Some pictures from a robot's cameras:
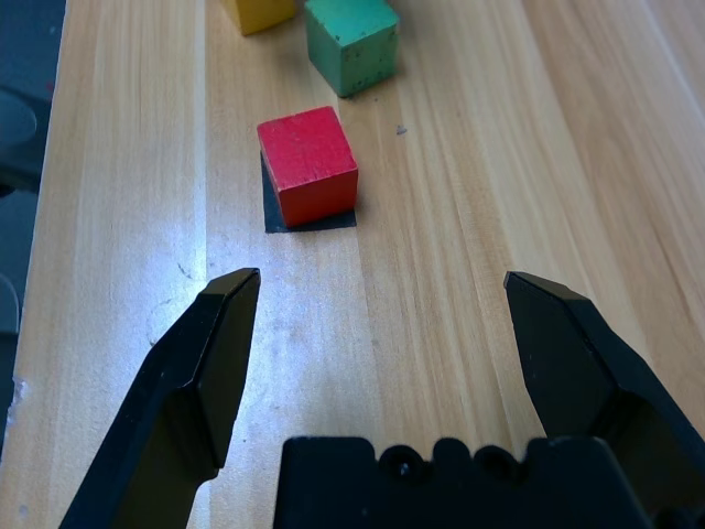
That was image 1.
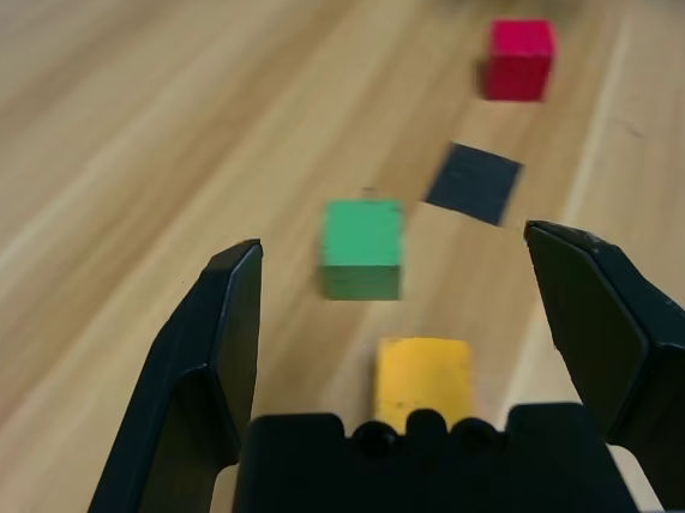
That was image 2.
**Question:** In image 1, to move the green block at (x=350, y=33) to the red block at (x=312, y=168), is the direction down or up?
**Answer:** down

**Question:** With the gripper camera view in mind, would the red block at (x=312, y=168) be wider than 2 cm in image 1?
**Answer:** yes

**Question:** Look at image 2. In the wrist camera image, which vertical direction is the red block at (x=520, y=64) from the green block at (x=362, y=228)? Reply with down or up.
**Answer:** up

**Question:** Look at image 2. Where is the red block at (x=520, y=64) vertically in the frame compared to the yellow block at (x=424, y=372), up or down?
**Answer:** up

